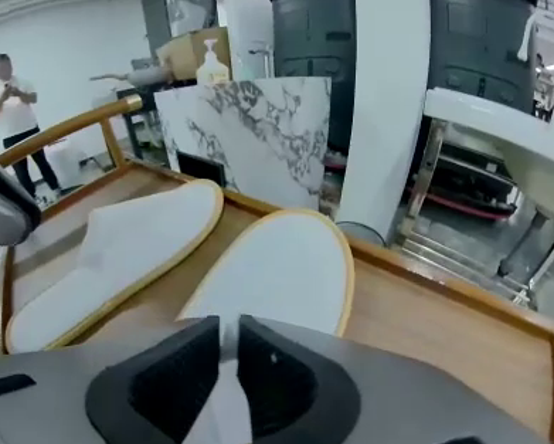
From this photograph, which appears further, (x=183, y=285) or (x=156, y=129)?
(x=156, y=129)

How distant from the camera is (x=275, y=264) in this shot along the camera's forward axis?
0.156 meters

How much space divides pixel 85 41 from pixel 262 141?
11.687ft

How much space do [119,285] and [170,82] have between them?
127.3 cm

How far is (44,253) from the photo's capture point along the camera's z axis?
0.598 ft

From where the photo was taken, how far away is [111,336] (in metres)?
0.123

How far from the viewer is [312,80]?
23.29 inches

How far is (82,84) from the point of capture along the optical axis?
73.50 inches

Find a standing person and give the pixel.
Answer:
[12, 100]

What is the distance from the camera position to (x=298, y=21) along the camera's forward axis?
84.8cm

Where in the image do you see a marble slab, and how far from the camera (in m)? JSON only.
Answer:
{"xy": [248, 142], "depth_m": 0.484}

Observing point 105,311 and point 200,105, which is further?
point 200,105

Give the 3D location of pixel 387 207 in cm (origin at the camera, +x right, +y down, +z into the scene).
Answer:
(41.4, -5.0, 78.5)

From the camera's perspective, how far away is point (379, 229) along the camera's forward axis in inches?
33.44

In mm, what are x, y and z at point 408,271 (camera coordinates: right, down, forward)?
(104, 38, 160)

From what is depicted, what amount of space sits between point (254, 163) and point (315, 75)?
0.772 metres

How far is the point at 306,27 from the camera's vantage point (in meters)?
0.846

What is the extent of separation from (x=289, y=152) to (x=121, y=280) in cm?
57.6

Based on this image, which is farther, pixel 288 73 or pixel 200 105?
pixel 288 73
